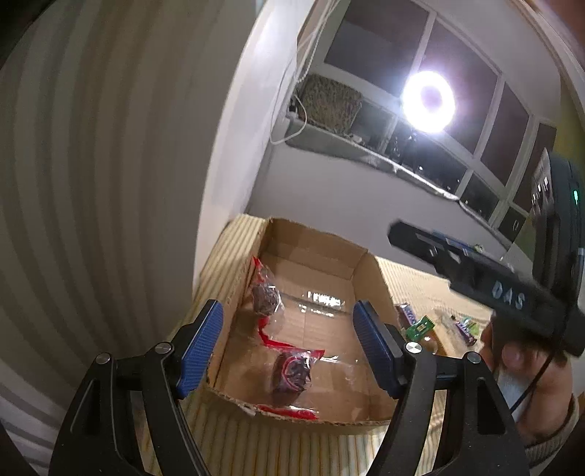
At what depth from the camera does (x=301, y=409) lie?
6.28 inches

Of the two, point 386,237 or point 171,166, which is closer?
point 171,166

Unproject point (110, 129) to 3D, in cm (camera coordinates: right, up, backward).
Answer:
(-14.9, 9.7, -12.6)

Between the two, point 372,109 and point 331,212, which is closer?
point 331,212

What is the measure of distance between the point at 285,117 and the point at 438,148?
4.573ft

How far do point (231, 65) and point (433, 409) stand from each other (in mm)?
402

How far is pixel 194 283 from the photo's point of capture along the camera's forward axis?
0.723 feet

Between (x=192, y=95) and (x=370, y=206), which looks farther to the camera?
(x=370, y=206)

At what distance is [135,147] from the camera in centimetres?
13.8

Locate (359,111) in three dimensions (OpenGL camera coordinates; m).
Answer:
(0.469, 0.871, -1.251)

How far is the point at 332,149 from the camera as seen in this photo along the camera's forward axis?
28.96 inches

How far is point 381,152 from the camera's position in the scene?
139.5 cm

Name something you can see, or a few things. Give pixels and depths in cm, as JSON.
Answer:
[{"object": "cardboard box", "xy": [373, 271], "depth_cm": 29.9}, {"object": "striped cloth", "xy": [413, 282], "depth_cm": 43.7}]

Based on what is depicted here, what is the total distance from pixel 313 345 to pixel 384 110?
156.4 cm

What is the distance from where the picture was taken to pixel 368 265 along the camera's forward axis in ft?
1.04

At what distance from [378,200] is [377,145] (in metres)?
0.79

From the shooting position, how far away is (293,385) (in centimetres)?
15.1

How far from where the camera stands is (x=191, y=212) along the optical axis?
0.551ft
